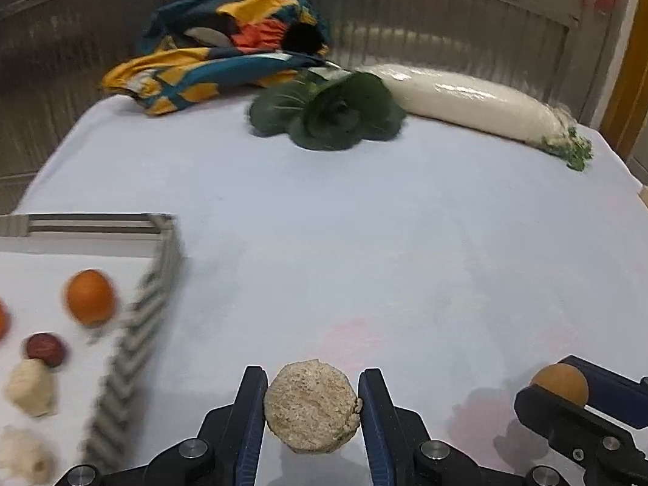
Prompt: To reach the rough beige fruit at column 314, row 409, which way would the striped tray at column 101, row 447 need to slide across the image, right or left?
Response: Right.

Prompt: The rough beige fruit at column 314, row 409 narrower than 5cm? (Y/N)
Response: Y.

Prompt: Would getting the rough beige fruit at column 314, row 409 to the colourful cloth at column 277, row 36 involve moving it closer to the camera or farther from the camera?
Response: Farther.

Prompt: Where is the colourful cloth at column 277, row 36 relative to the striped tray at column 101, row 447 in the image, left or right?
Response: Right.

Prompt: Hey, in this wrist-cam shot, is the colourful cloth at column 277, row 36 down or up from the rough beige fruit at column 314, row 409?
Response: Up.

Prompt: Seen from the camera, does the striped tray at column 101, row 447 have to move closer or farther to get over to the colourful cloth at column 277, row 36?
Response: Farther.

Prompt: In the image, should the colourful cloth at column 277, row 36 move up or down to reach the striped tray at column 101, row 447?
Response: Down.

